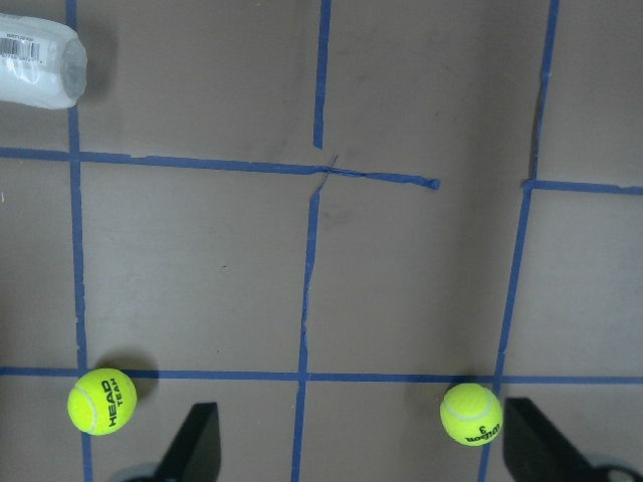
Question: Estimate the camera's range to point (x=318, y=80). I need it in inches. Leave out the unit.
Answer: 18.6

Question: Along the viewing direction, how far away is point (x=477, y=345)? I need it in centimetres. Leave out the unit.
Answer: 54.9

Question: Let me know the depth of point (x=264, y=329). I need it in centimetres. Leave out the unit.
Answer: 52.1

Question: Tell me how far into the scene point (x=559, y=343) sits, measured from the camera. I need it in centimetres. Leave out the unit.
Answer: 55.8

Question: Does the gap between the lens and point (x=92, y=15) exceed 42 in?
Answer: no

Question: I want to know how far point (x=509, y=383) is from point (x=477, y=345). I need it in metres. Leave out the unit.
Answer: 0.066

